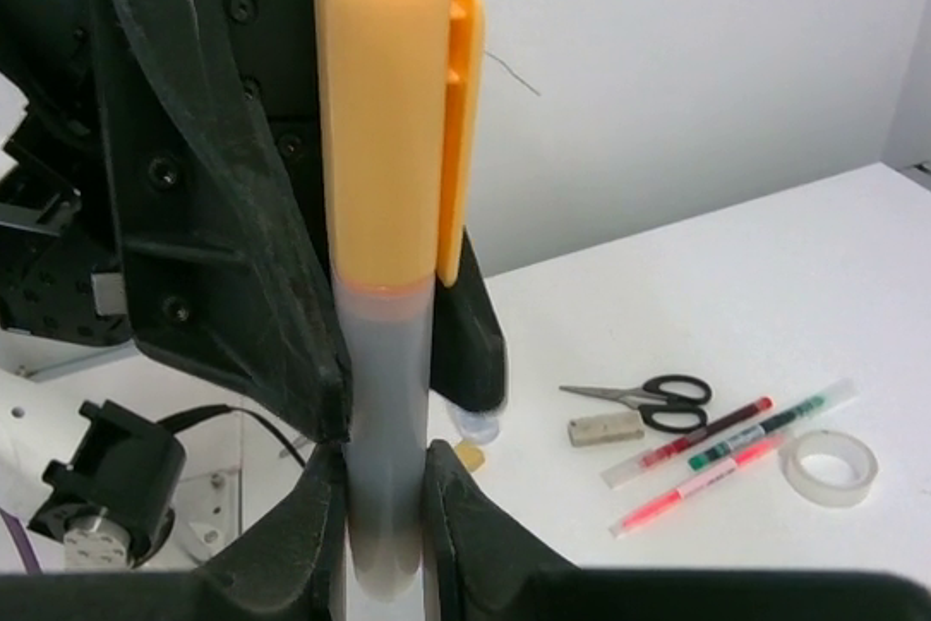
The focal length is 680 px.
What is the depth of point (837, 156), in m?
0.782
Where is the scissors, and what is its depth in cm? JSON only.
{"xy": [660, 395], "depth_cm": 53.0}
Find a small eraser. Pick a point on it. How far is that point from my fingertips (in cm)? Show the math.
Where the fingertips would meet: at (388, 459), depth ≈ 14.9 cm
Small eraser: at (600, 429), depth ≈ 51.2 cm
Forward = object depth - fingertip depth = 51.2 - 14.9 = 36.3 cm
Right of the fingertips ≈ 15.6 cm
Down from the fingertips ≈ 3.5 cm
Distance = √(forward² + right² + down²) = √(36.3² + 15.6² + 3.5²) = 39.7 cm
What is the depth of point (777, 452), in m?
0.474
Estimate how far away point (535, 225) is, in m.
0.775
